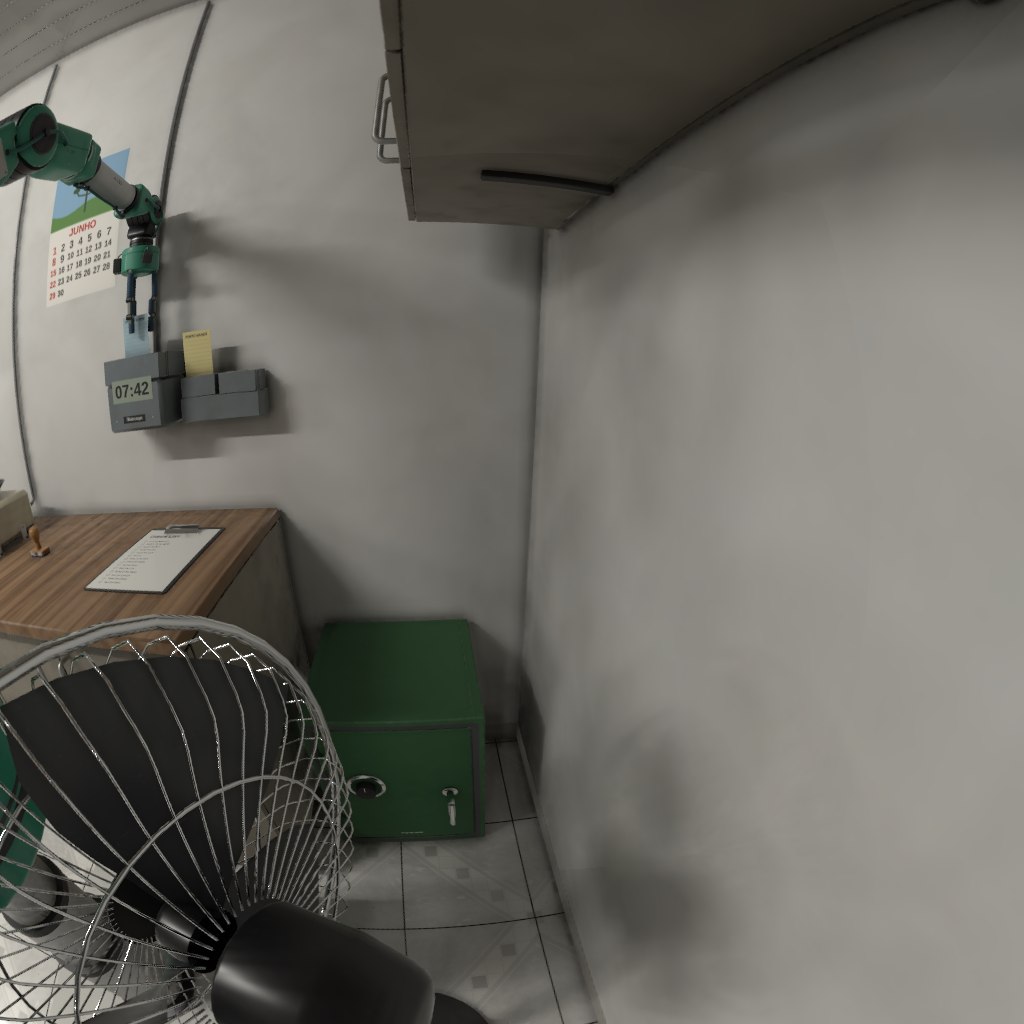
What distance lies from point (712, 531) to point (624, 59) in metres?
0.443

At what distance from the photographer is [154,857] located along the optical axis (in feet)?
0.464

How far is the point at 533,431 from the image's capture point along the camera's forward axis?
1.144 m

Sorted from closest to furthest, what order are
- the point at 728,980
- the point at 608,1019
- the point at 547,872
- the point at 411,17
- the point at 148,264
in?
the point at 411,17
the point at 728,980
the point at 608,1019
the point at 148,264
the point at 547,872

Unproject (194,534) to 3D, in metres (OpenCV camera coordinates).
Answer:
(-0.738, 0.052, 0.885)

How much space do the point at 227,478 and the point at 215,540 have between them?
23.6 centimetres

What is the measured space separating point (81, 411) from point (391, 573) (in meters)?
1.064

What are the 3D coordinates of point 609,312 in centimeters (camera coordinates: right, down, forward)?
(14.6, -30.0, 63.2)

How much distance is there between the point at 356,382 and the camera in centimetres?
102.3

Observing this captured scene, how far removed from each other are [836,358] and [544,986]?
4.305ft

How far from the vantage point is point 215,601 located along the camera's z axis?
2.271ft

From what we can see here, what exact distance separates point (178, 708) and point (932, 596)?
41.3cm

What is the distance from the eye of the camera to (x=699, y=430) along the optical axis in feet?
1.407

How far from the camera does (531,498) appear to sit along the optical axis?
47.39 inches

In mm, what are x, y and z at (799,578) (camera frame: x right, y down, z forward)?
(216, 50, 295)

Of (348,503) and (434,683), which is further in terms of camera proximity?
(348,503)

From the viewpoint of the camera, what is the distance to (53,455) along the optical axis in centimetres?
88.2

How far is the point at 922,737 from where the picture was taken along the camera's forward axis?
16.7cm

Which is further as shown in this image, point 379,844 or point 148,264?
point 379,844

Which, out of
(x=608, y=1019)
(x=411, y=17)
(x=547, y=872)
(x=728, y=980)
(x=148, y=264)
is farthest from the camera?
(x=547, y=872)

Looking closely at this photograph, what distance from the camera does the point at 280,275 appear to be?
0.893 meters

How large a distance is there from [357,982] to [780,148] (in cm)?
60.1

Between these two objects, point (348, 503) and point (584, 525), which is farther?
point (348, 503)
